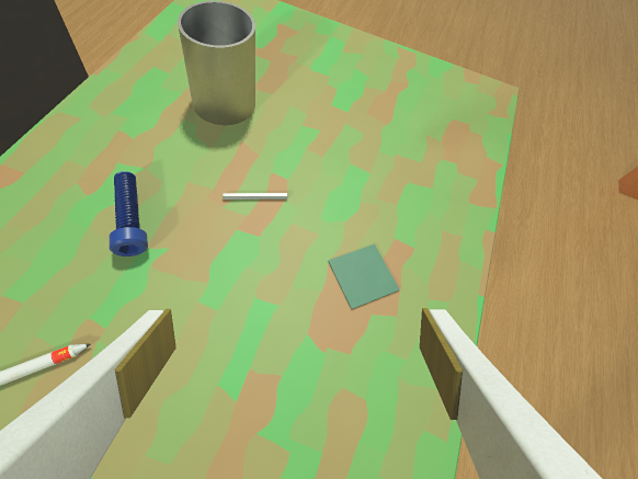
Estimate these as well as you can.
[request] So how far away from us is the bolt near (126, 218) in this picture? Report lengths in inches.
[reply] Looks like 13.3 in.
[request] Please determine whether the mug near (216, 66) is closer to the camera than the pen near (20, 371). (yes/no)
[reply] no
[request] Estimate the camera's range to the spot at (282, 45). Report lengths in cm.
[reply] Roughly 51.8 cm from the viewpoint.
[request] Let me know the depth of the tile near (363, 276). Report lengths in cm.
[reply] About 36.7 cm from the camera.
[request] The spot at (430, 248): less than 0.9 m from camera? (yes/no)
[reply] yes
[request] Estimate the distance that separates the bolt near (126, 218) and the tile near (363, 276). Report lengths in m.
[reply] I get 0.223 m.
